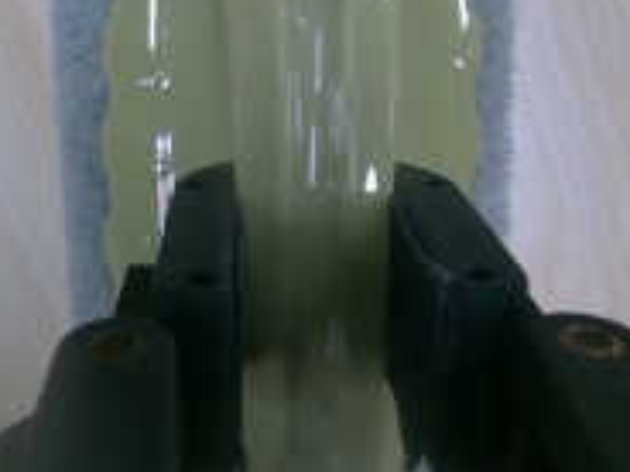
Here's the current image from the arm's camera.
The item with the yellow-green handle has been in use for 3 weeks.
Input: need distance point (x=114, y=94) to the yellow scrubber at pixel (x=289, y=94)
(in inches)
Output: 1.4
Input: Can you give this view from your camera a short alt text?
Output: Black gripper fingers on either side of a glossy yellow-green handle with a grey, porous-looking layer beneath it, on a pale wood-look surface.
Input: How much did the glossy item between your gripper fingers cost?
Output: I can't tell its price from the photo.
Input: How far does the camera sit from point (x=114, y=94)? (in inches)
Output: 4.5
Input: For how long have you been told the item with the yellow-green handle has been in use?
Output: 3 weeks
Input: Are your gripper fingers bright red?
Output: No, they're black.
